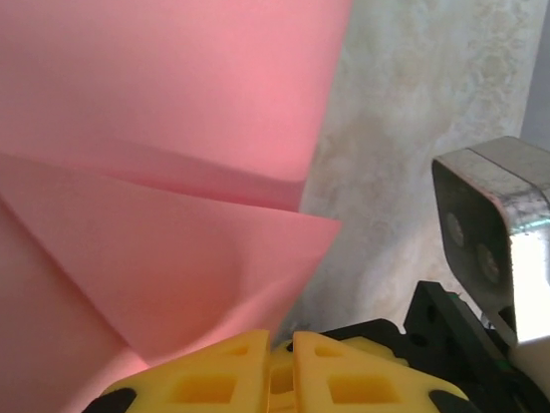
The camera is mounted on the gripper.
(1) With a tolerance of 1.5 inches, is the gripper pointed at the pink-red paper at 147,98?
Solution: no
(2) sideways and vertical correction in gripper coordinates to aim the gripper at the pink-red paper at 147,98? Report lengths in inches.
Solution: 1.2 inches left; 2.2 inches up
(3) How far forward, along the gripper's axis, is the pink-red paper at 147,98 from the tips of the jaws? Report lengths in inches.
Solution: 0.7 inches
